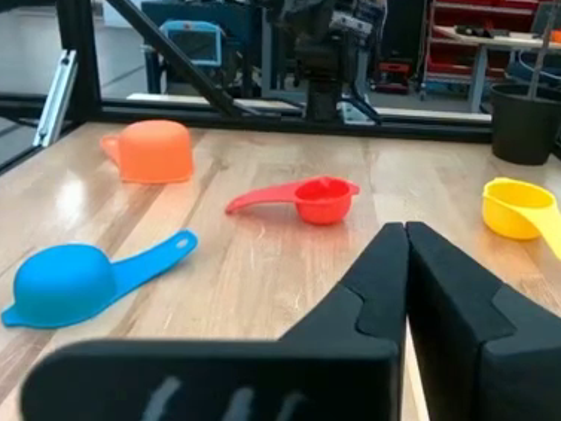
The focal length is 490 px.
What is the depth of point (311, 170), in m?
0.604
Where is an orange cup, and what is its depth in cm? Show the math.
Position in the image: (149, 153)
Endpoints: (106, 152), (191, 152)
Span in pixels = 191 - 106 = 85 px
Physical span: about 9.7 cm
Distance from the camera = focal length * physical span / span in pixels = 490 * 9.7 / 85 = 55.9 cm
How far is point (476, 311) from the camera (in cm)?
6.5
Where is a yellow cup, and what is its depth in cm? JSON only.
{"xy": [523, 216], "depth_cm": 45.0}
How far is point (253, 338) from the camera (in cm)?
32.3
